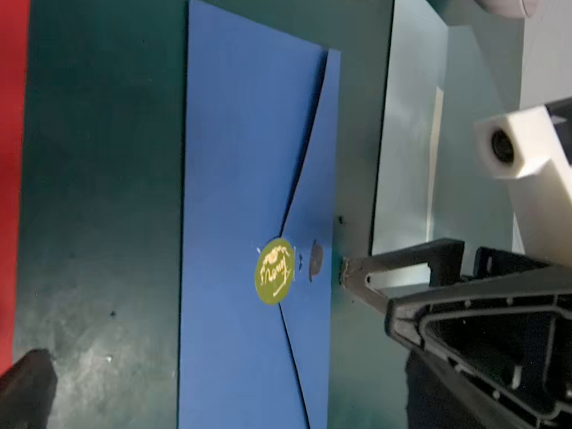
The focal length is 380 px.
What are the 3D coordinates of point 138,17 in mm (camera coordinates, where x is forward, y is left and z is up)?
(118, 51, 64)

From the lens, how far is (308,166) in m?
0.207

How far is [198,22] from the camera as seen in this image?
0.138 meters

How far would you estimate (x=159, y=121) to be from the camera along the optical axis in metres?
0.131

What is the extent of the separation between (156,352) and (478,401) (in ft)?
0.342

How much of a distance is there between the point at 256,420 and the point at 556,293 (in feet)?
0.455

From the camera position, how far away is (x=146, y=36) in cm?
12.2

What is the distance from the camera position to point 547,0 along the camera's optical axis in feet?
2.209

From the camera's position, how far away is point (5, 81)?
90 mm

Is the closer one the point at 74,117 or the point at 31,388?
the point at 31,388

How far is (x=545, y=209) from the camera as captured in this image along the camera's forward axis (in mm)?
204

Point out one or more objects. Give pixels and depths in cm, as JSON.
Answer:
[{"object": "round gold sticker seal", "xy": [275, 272], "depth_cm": 19.4}]

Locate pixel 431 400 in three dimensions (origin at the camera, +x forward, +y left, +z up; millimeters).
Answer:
(101, -33, -40)

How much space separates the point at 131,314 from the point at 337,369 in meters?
0.159

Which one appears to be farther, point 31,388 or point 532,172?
point 532,172

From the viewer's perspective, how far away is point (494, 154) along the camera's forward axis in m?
0.208

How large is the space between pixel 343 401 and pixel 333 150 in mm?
151

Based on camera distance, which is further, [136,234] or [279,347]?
[279,347]
